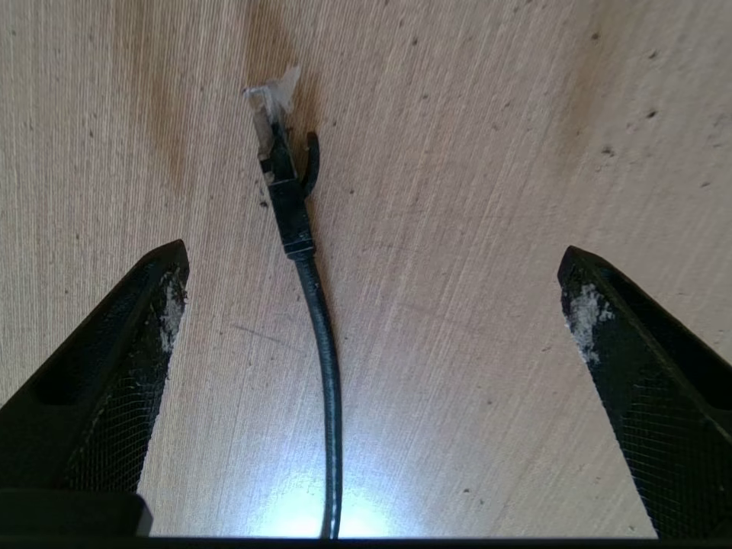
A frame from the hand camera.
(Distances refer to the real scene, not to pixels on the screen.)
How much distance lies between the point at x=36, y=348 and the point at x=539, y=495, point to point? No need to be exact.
Approximately 20 cm.
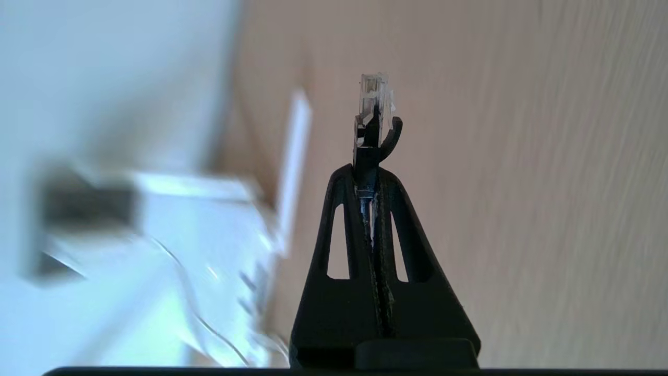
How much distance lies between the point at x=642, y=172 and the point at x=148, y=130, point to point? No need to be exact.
Approximately 46 cm.
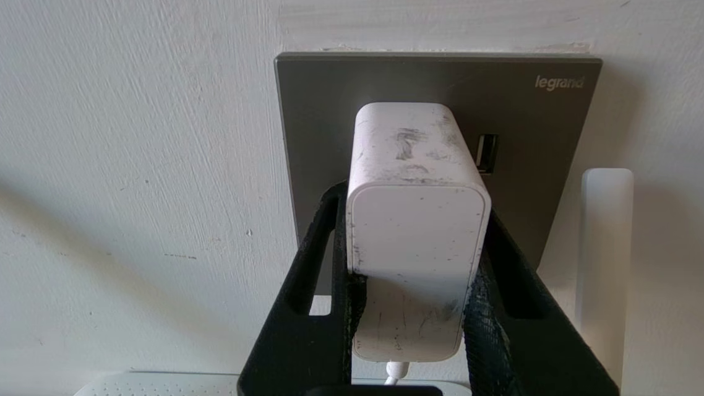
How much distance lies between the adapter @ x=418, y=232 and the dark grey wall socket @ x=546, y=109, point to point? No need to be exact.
Approximately 6 cm.
